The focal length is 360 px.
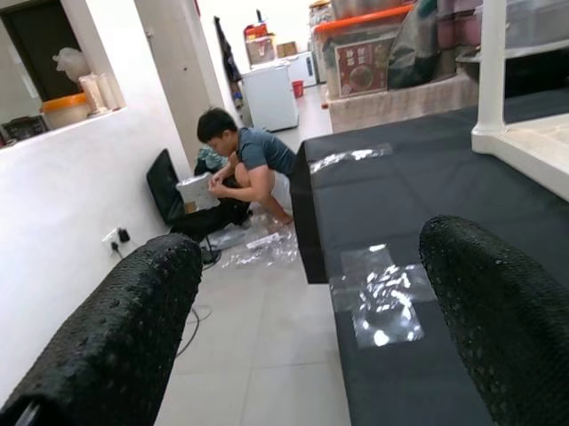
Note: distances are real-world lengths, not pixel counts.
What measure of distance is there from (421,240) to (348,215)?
0.402 meters

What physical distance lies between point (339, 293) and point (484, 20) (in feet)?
1.619

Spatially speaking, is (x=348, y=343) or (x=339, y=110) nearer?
(x=348, y=343)

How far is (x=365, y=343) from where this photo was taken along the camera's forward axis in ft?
0.954

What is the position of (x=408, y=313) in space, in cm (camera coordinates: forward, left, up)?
(31.1, -10.5, -8.9)

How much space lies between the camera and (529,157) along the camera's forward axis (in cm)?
49.0

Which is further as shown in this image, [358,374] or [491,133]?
[491,133]

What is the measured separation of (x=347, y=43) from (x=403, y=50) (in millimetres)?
191

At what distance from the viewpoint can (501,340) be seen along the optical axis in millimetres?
67

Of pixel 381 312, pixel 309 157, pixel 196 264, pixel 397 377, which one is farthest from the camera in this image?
pixel 309 157

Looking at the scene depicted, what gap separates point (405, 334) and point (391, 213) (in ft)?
0.716

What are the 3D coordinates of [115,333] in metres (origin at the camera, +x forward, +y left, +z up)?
(0.061, 0.029, -0.021)

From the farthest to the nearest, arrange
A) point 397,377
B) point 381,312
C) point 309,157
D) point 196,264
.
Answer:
1. point 309,157
2. point 381,312
3. point 397,377
4. point 196,264

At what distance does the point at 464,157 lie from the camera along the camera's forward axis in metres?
0.598

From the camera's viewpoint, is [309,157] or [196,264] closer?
[196,264]

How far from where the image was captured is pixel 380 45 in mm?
1238

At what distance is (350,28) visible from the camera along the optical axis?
4.028 ft

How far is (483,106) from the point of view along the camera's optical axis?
0.583m

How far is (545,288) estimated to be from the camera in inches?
2.52

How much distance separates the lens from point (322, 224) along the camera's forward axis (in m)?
0.498

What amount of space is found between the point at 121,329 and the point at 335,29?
1.356 metres

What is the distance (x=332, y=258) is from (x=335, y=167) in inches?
12.28

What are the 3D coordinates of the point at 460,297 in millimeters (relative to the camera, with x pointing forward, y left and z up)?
(81, -39, -20)
